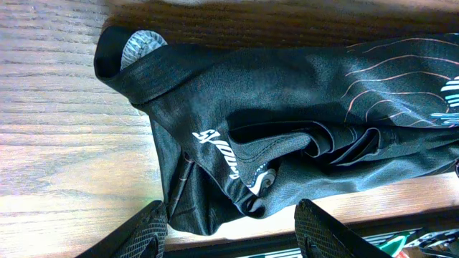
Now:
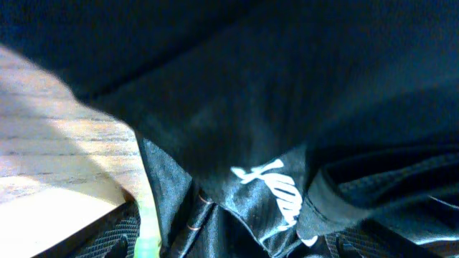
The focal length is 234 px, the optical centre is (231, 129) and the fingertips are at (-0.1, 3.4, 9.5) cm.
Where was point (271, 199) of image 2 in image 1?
[221, 157]
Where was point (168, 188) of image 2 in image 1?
[167, 155]
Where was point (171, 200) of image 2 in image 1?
[169, 164]
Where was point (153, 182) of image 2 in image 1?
[159, 148]
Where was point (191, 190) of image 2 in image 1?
[181, 157]
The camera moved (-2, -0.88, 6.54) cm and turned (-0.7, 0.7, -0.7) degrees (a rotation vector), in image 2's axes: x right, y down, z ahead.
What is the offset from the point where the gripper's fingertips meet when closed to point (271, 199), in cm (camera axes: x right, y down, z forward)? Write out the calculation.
Same point in image 1: (221, 157)
Lens distortion: small
Corrected for the turn = (221, 157) rotated by (0.7, -0.7, 0.7) degrees = (218, 154)
Disparity in x = 218 - 271 = -53 px
Pixels from centre = 218 - 231 = -13 px
Depth = (focal length * move right - pixels from centre * move ahead) / disparity = (234 * (-2) - (-13) * 6.54) / (-53) = (-468 - (-85.02)) / (-53) = -382.98 / (-53) = 7.2 cm
Right of the camera = (x - centre x) * depth / focal length = (271 - 231) * 7.2 / 234 = 1.2 cm
Down from the camera = (y - centre y) * depth / focal length = (199 - 129) * 7.2 / 234 = 2.2 cm
Offset = (right, down, depth) - fingertips = (1.2, 2.2, 7.2) - (-0.1, 3.4, 9.5) = (1.3, -1.2, -2.3) cm
Between the fingers? no
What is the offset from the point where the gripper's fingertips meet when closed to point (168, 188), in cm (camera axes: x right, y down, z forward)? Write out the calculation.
Same point in image 1: (167, 155)
Lens distortion: small
Corrected for the turn = (167, 155) rotated by (0.7, -0.7, 0.7) degrees = (164, 151)
Disparity in y = 151 - 188 = -37 px
Pixels from centre = 151 - 129 = 22 px
Depth = (focal length * move down - pixels from centre * move ahead) / disparity = (234 * (-0.88) - 22 * 6.54) / (-37) = (-205.92 - 143.88) / (-37) = -349.8 / (-37) = 9.5 cm
Right of the camera = (x - centre x) * depth / focal length = (168 - 231) * 9.5 / 234 = -2.6 cm
Down from the camera = (y - centre y) * depth / focal length = (188 - 129) * 9.5 / 234 = 2.4 cm
Offset = (right, down, depth) - fingertips = (-2.6, 2.4, 9.5) - (-0.1, 3.4, 9.5) = (-2.5, -1.0, 0.0) cm
Between the fingers? maybe
